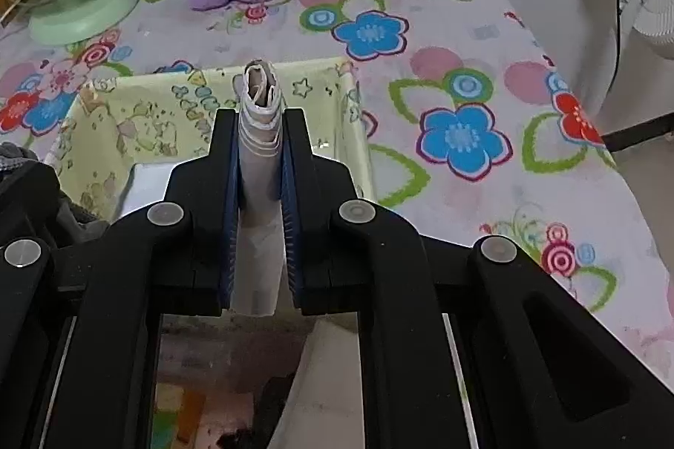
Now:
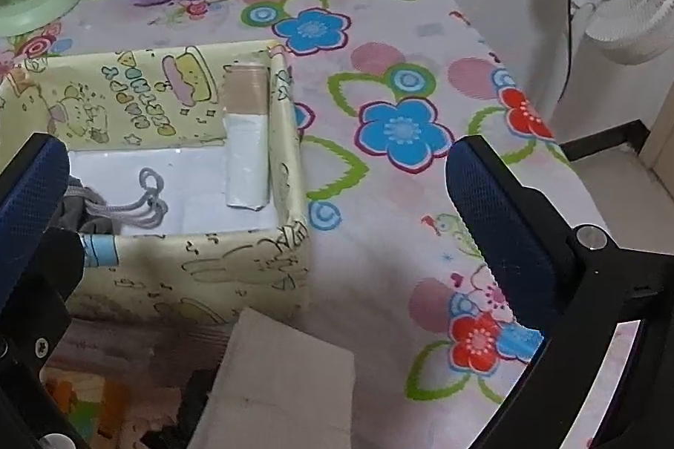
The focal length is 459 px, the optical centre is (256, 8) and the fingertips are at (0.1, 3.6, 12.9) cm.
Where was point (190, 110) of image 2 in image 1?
[259, 126]
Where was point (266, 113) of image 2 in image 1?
[336, 131]
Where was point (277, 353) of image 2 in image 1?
[350, 361]
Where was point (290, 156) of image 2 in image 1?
[364, 176]
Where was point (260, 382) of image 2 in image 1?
[333, 389]
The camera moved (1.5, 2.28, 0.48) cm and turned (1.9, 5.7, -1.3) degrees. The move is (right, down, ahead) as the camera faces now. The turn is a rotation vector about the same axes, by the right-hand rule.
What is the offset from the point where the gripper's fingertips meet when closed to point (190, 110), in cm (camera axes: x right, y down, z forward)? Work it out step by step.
Same point in image 1: (259, 126)
Lens distortion: small
Corrected for the turn = (259, 126) rotated by (-1.9, -5.7, 1.3) degrees = (210, 142)
Disparity in y = 142 - 110 = 32 px
Pixels from centre = 142 - 8 = 134 px
Depth = (focal length * move down - pixels from centre * move ahead) / disparity = (459 * 2.28 - 134 * 0.48) / 32 = (1046.52 - 64.32) / 32 = 982.2 / 32 = 30.7 cm
Right of the camera ~ -4.5 cm
Down from the camera ~ 7.0 cm
Offset = (right, down, depth) - fingertips = (-4.5, 7.0, 30.7) - (0.1, 3.6, 12.9) = (-4.6, 3.4, 17.8) cm
Between the fingers? no
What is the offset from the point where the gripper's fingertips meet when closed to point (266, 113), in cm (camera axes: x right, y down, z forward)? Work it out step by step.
Same point in image 1: (336, 131)
Lens distortion: small
Corrected for the turn = (336, 131) rotated by (-1.9, -5.7, 1.3) degrees = (287, 147)
Disparity in y = 147 - 113 = 34 px
Pixels from centre = 147 - 8 = 139 px
Depth = (focal length * move down - pixels from centre * move ahead) / disparity = (459 * 2.28 - 139 * 0.48) / 34 = (1046.52 - 66.72) / 34 = 979.8 / 34 = 28.8 cm
Right of the camera = (x - centre x) * depth / focal length = (266 - 256) * 28.8 / 459 = 0.6 cm
Down from the camera = (y - centre y) * depth / focal length = (113 - 8) * 28.8 / 459 = 6.6 cm
Offset = (right, down, depth) - fingertips = (0.6, 6.6, 28.8) - (0.1, 3.6, 12.9) = (0.5, 3.0, 15.9) cm
Between the fingers? no
